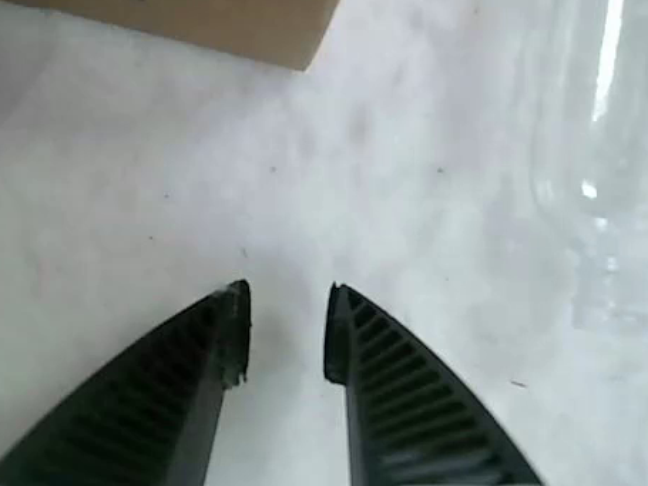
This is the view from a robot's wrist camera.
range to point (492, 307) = 18.5cm
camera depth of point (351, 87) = 18.5cm
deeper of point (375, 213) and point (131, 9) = point (375, 213)
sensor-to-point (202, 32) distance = 15.9cm
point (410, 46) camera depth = 18.9cm
